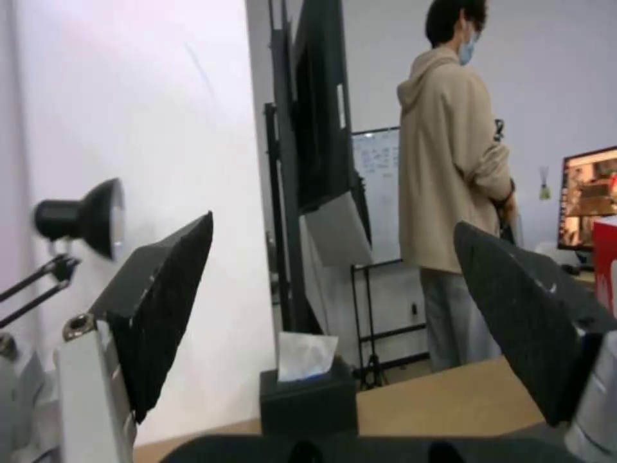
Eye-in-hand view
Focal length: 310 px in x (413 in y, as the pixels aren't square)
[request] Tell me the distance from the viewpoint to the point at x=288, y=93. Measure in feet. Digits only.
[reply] 3
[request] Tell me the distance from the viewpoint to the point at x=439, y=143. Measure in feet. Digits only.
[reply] 4
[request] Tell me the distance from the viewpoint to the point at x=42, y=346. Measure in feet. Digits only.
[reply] 2
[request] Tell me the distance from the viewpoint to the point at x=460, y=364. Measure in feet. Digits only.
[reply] 5
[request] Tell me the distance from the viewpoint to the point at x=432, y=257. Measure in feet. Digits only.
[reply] 4
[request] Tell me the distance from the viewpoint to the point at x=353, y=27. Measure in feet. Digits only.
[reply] 10
